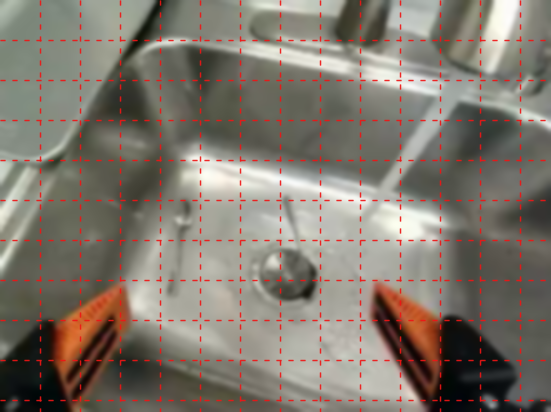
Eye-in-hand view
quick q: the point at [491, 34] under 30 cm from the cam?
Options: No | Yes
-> Yes
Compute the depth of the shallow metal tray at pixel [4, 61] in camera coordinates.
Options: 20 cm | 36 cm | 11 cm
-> 36 cm
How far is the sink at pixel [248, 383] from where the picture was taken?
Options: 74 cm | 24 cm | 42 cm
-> 42 cm
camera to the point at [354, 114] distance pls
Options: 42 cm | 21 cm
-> 42 cm
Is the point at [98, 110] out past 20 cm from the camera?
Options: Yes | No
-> Yes
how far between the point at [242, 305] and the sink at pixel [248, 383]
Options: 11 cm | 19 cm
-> 11 cm
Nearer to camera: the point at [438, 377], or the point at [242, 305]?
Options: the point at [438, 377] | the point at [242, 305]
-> the point at [438, 377]
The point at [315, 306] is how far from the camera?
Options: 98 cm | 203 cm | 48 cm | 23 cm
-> 48 cm
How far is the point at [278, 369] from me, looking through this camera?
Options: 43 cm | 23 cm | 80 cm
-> 43 cm
